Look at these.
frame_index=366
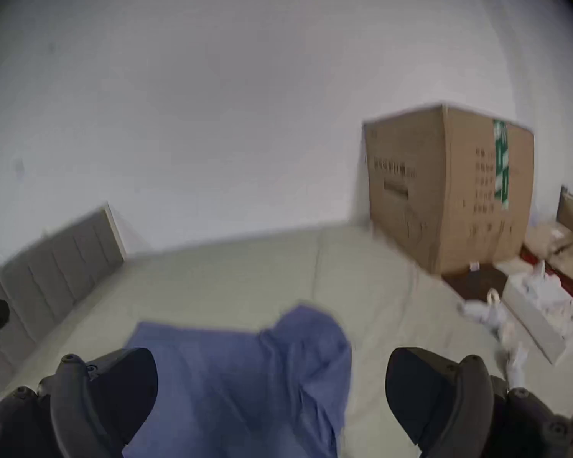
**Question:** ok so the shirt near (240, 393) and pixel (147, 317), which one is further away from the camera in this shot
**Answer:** pixel (147, 317)

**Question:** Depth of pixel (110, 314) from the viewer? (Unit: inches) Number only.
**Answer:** 22.9

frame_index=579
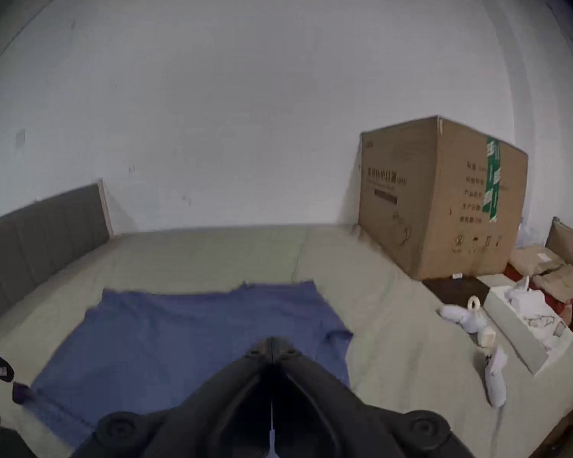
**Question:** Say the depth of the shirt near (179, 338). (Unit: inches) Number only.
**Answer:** 14.7

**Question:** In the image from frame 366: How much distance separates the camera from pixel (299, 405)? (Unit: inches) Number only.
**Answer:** 11.4

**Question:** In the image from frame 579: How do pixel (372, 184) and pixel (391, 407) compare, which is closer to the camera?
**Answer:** pixel (391, 407)

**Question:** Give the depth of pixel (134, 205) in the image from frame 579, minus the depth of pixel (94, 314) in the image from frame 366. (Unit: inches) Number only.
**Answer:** 19.9

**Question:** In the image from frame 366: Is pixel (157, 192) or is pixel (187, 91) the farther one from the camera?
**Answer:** pixel (157, 192)

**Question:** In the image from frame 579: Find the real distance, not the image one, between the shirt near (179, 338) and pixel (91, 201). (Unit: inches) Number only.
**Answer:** 44.5

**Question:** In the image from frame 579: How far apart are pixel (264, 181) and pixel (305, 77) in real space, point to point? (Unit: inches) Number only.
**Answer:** 23.2

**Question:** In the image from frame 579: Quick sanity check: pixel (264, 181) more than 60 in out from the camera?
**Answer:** No.

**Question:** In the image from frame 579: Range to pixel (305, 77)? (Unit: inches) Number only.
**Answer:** 36.8

